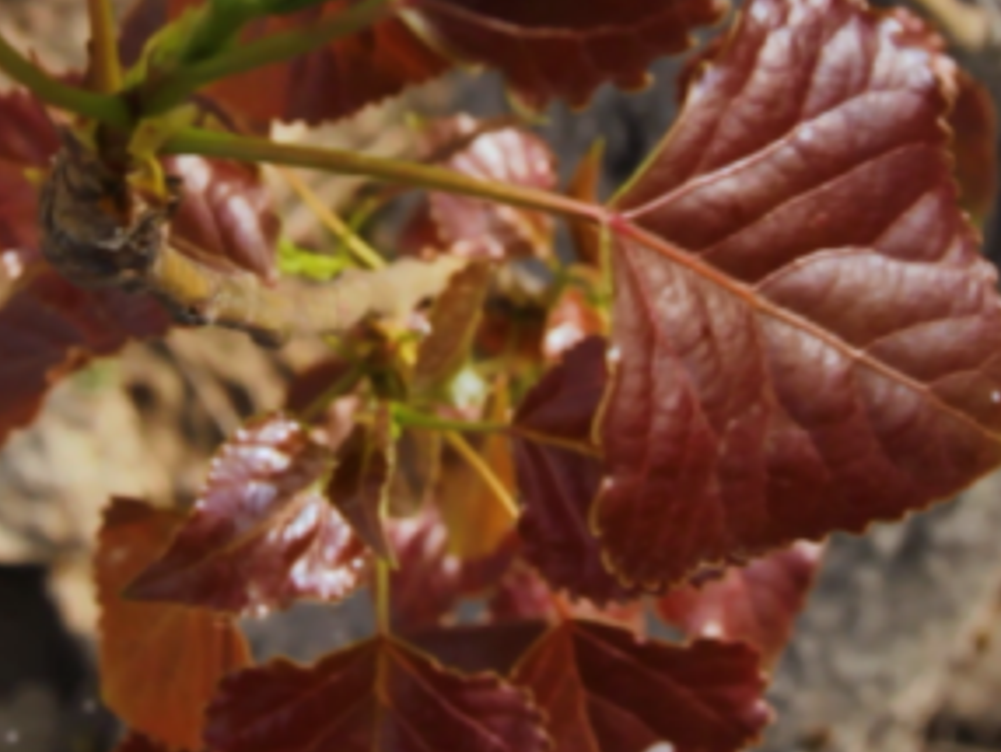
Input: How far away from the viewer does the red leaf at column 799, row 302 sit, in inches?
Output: 10.5
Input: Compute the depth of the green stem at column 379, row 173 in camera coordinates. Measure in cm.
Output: 25.0
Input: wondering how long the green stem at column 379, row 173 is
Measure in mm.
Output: 53
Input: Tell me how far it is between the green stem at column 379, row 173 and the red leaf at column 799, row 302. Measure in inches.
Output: 2.3
